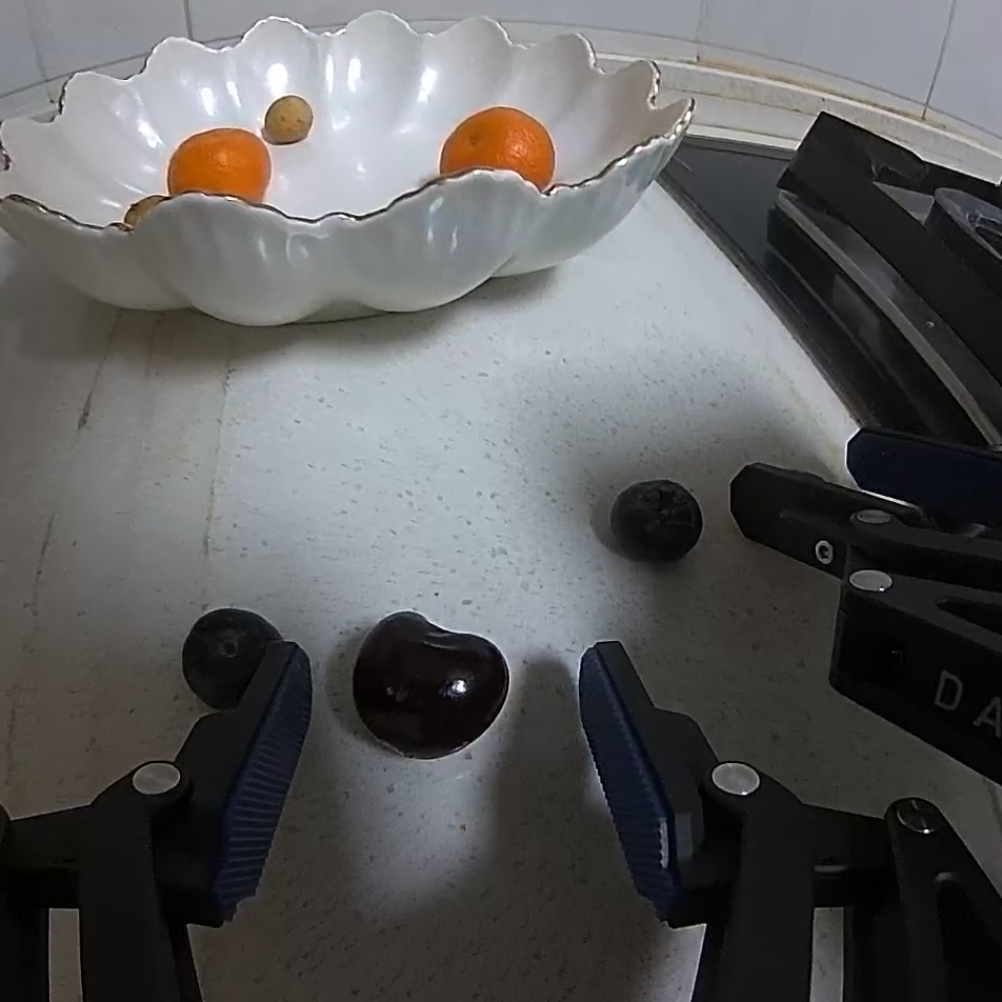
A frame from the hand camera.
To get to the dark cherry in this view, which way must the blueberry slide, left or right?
Right.
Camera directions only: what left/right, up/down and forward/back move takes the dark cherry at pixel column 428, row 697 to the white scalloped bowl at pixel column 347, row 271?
22 mm left / 92 mm up / 46 mm forward.
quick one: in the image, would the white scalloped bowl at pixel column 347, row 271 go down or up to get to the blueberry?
Down.
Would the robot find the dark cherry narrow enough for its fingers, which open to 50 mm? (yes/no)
Yes.
